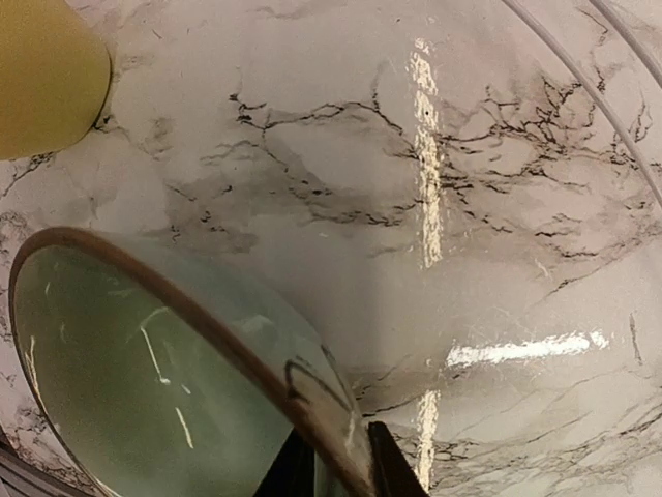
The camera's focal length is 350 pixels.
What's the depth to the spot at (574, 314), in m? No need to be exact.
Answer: 0.11
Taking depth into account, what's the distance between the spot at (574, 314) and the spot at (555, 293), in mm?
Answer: 13
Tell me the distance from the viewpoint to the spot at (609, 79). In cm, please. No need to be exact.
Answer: 10
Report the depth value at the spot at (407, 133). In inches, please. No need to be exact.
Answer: 4
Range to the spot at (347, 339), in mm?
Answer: 123
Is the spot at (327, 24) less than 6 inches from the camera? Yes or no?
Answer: yes
